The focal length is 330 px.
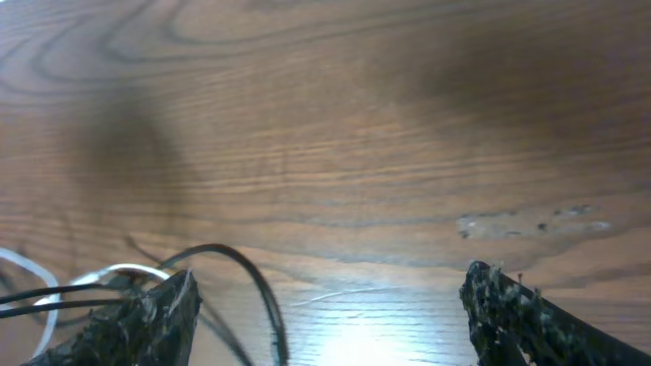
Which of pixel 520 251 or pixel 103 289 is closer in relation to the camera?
pixel 520 251

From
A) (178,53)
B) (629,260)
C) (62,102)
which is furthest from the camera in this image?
(62,102)

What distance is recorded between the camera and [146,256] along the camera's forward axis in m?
0.315

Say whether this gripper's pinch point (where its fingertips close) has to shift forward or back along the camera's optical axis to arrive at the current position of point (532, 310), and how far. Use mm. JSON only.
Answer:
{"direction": "back", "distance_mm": 26}

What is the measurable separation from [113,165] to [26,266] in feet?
0.570

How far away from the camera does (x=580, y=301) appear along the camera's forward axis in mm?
196

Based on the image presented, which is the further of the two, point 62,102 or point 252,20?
point 62,102

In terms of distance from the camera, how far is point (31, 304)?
36.9 cm

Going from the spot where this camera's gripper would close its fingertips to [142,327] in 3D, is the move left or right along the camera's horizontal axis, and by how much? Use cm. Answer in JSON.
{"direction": "left", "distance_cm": 4.0}

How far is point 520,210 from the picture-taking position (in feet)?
0.688

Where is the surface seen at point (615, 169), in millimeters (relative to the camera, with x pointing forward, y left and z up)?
(194, -174, 7)

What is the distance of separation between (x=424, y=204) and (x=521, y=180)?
0.062 m

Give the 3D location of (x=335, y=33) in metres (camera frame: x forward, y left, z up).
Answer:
(0.263, -0.010, 0.119)

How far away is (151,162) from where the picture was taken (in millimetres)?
321

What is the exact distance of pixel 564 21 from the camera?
0.208 meters

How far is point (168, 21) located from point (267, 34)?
0.386ft

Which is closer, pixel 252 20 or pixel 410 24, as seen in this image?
pixel 410 24

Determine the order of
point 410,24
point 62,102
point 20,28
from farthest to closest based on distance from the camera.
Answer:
point 20,28 > point 62,102 > point 410,24

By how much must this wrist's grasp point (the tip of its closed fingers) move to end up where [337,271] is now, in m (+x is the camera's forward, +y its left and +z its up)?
(0.154, -0.011, -0.034)

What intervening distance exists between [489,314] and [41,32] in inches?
21.30

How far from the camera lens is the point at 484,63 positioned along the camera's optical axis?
0.223m

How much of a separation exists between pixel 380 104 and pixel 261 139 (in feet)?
0.338

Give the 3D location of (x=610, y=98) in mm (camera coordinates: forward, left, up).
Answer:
(197, -174, 50)

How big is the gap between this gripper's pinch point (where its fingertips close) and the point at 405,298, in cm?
15.5

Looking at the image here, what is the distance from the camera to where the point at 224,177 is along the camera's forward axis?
0.952 feet

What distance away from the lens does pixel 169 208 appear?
309 millimetres

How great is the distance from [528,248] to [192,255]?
10.39 inches
